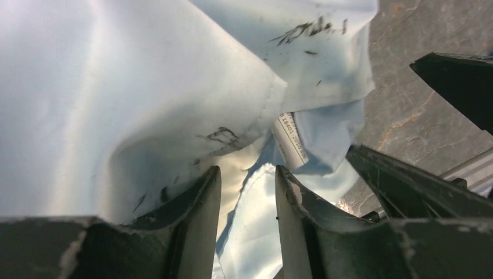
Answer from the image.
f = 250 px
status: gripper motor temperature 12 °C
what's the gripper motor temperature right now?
the gripper motor is at 12 °c.

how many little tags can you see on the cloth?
just one

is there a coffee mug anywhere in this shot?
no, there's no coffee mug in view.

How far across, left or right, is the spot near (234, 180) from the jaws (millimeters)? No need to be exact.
Left: 9 mm.

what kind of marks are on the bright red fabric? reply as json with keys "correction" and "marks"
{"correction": "the fabric is pale blue, not bright red", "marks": "small dark printed marks"}

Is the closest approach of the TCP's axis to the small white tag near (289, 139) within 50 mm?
Yep.

